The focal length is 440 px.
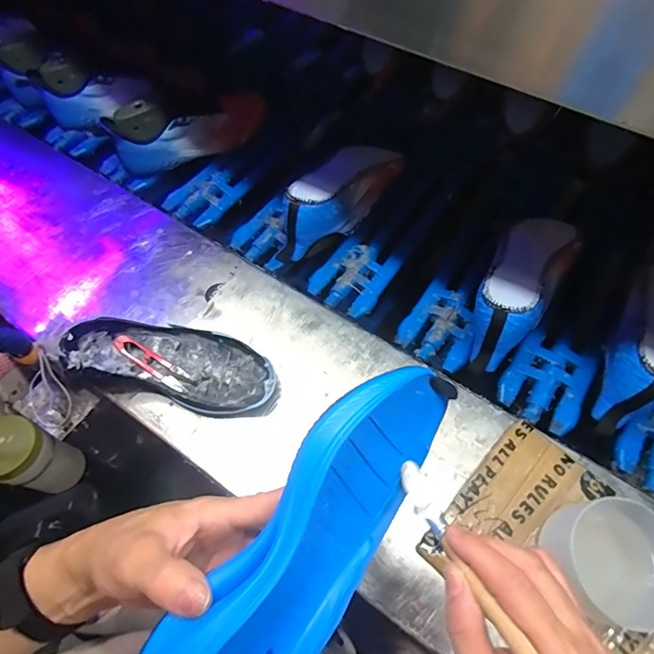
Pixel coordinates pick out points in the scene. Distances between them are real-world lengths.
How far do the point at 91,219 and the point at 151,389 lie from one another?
310 millimetres

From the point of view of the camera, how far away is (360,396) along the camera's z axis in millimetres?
279

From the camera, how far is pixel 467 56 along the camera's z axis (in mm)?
758

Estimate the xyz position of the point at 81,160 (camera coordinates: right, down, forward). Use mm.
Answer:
(-441, -299, 786)

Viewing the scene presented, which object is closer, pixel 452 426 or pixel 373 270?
pixel 452 426

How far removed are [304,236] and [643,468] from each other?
1.609ft

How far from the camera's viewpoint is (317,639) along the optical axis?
271mm

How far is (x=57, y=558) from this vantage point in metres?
0.309

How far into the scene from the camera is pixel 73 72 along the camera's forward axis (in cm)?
73.3

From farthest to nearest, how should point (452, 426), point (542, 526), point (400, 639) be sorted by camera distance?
point (400, 639)
point (452, 426)
point (542, 526)

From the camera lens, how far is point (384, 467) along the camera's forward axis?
316 millimetres

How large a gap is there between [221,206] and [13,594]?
21.86 inches

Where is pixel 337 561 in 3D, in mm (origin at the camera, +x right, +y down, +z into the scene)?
(7, 158, 294)

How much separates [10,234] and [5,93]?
42.5 centimetres

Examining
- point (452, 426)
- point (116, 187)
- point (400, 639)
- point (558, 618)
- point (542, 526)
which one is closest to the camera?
point (558, 618)

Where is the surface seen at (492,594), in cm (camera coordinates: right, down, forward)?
(9.1, 14.6, 24.0)

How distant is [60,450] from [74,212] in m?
0.345

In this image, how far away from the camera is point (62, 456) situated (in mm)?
582

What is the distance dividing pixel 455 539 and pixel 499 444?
0.227 m

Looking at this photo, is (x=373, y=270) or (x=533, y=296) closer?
(x=533, y=296)

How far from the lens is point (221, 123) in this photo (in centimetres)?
74.0

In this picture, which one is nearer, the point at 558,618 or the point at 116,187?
the point at 558,618

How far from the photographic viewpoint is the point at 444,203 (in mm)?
697
